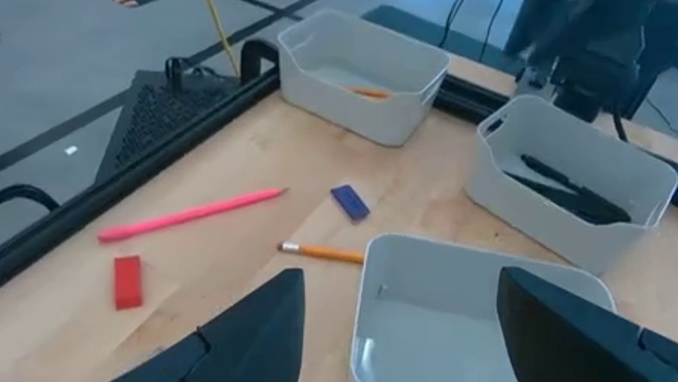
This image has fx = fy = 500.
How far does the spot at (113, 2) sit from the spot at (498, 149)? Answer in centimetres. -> 271.6 cm.
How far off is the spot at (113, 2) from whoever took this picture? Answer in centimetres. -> 272.1 cm.
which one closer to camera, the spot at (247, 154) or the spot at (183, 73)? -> The spot at (247, 154).
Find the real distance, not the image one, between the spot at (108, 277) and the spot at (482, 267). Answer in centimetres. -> 31.0 cm.
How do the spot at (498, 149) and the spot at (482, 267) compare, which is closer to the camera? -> The spot at (482, 267).
